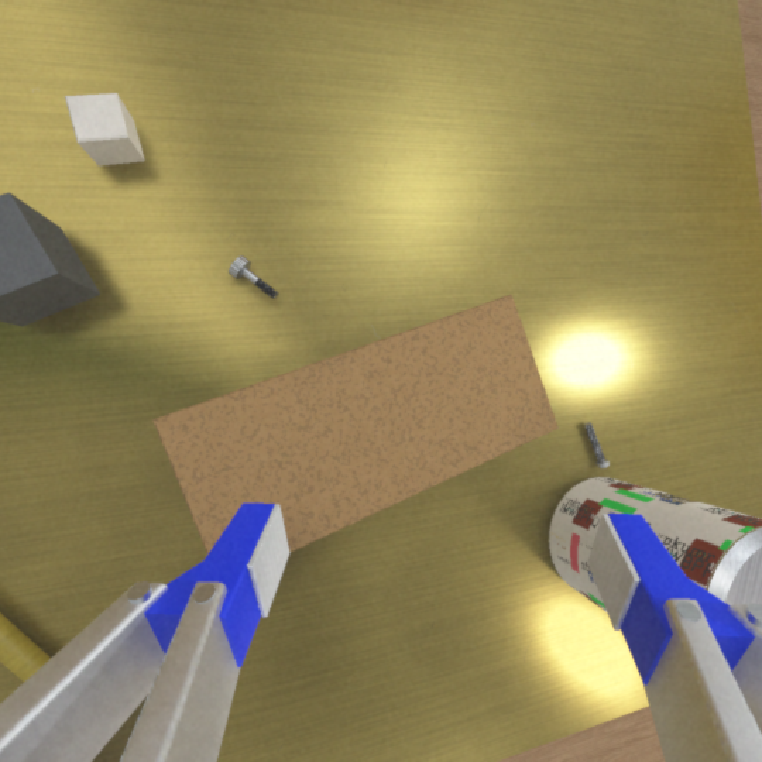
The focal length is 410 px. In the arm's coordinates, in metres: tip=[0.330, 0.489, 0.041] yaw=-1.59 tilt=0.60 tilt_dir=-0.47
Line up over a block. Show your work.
Block: at (105, 129)
Spot straight below the gripper: (391, 485)
Error right in the image ≈ -0.131 m
Error up in the image ≈ 0.161 m
Image right, in the arm's axes = (cos(yaw), sin(yaw)) = (cos(-1.59), sin(-1.59)) = (-0.019, -1.000)
Image up, in the arm's axes = (-sin(yaw), cos(yaw)) = (1.000, -0.019)
Move = error right · image right + error up · image up = -0.131 · (-0.019, -1.000) + 0.161 · (1.000, -0.019) = (0.163, 0.128) m
Target = tip + move = (0.330, 0.489) + (0.163, 0.128) = (0.493, 0.617) m
Length of the move = √(0.163² + 0.128²) = 0.207 m
Already lined up (within 0.02 m)? 0.207 ≥ 0.02, so no
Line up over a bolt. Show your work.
Bolt: at (250, 275)
Spot straight below the gripper: (391, 485)
Error right in the image ≈ -0.069 m
Error up in the image ≈ 0.103 m
Image right, in the arm's axes = (cos(yaw), sin(yaw)) = (cos(-1.59), sin(-1.59)) = (-0.019, -1.000)
Image up, in the arm's axes = (-sin(yaw), cos(yaw)) = (1.000, -0.019)
Move = error right · image right + error up · image up = -0.069 · (-0.019, -1.000) + 0.103 · (1.000, -0.019) = (0.104, 0.067) m
Target = tip + move = (0.330, 0.489) + (0.104, 0.067) = (0.434, 0.556) m
Length of the move = √(0.104² + 0.067²) = 0.124 m
Already lined up (within 0.02 m)? 0.124 ≥ 0.02, so no
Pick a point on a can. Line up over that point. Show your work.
Can: at (710, 556)
Spot straight below the gripper: (391, 485)
Error right in the image ≈ 0.118 m
Error up in the image ≈ -0.021 m
Image right, in the arm's axes = (cos(yaw), sin(yaw)) = (cos(-1.59), sin(-1.59)) = (-0.019, -1.000)
Image up, in the arm's axes = (-sin(yaw), cos(yaw)) = (1.000, -0.019)
Move = error right · image right + error up · image up = 0.118 · (-0.019, -1.000) + (-0.021) · (1.000, -0.019) = (-0.023, -0.118) m
Target = tip + move = (0.330, 0.489) + (-0.023, -0.118) = (0.307, 0.371) m
Length of the move = √((-0.023)² + (-0.118)²) = 0.120 m
Already lined up (within 0.02 m)? 0.120 ≥ 0.02, so no
